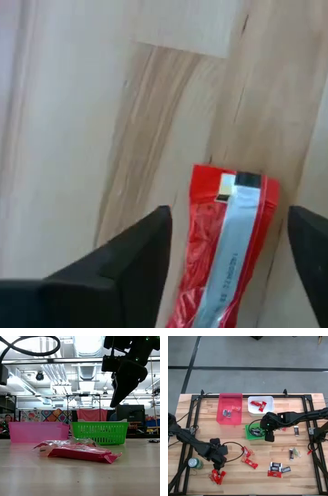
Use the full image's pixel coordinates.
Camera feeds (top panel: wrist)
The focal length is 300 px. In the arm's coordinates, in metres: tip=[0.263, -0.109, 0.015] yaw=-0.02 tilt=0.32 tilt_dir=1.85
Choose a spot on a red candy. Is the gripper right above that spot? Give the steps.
Red candy: pixel (223, 246)
Spot straight below the gripper: (231, 216)
Gap right in the picture ≈ -0.003 m
Gap up in the picture ≈ -0.012 m
Picture right, in the arm's axes = (cos(yaw), sin(yaw)) = (cos(-0.02), sin(-0.02)) = (1.000, -0.020)
Picture up, in the arm's axes = (-sin(yaw), cos(yaw)) = (0.020, 1.000)
Move = gap right × picture right + gap up × picture up = -0.003 × (1.000, -0.020) + (-0.012) × (0.020, 1.000) = (-0.003, -0.012) m
Goal = tip + move = (0.263, -0.109) + (-0.003, -0.012) = (0.260, -0.121) m
Length of the move = √((-0.003)² + (-0.012)²) = 0.012 m
Lined up (within 0.02 m)? 0.012 < 0.02, so yes
